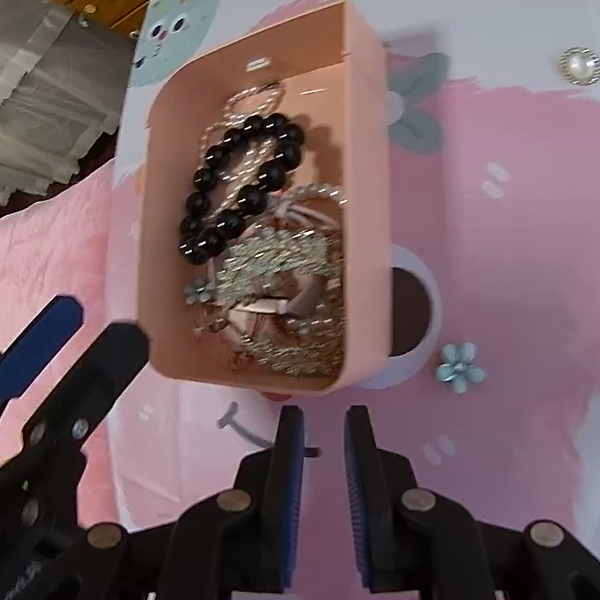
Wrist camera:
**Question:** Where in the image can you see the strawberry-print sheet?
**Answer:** I don't see any strawberry-print sheet in this image.

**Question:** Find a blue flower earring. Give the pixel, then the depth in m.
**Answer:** (459, 363), 0.18 metres

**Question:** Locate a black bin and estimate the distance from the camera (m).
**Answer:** I can't tell, because I don't see any black bin.

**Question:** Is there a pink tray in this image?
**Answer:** yes

